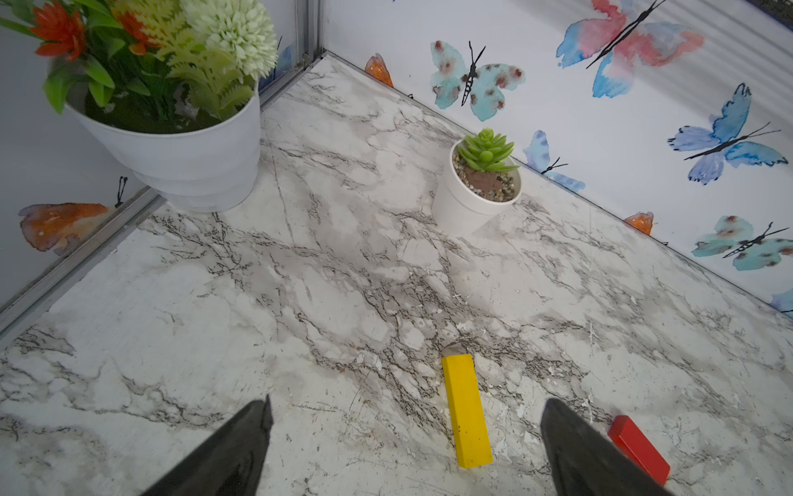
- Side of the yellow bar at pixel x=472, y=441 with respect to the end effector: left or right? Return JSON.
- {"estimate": "right"}
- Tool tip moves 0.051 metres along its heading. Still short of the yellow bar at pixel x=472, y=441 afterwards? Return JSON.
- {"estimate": true}
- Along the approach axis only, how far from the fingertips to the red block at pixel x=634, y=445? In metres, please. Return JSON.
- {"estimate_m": 0.116}
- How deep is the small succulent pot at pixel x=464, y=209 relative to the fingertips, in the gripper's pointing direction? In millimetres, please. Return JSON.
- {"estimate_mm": 241}
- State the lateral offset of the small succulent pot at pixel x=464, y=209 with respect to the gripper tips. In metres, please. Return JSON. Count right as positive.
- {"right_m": 0.073}
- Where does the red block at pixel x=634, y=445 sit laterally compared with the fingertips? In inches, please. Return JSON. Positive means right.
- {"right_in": 10.0}
